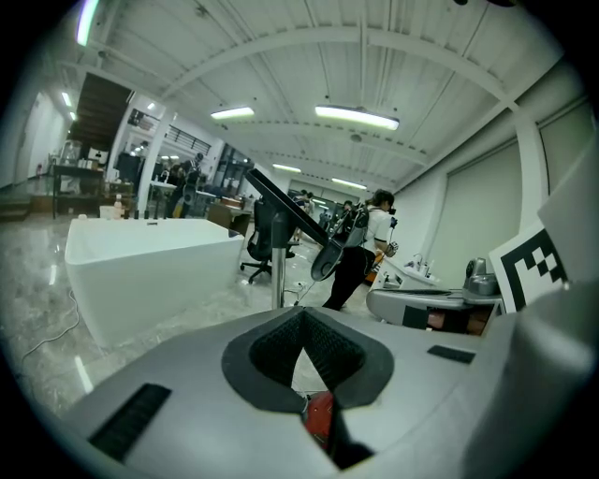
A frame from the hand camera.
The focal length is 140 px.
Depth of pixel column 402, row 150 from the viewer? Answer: 2.10 m
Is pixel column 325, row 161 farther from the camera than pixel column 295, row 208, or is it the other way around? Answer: Pixel column 325, row 161
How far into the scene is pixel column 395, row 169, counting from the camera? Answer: 3.08 m
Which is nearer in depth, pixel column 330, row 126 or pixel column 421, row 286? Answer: Pixel column 421, row 286
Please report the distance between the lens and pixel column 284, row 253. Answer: 0.32 m
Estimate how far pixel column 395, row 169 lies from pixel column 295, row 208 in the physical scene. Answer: 4.03 m
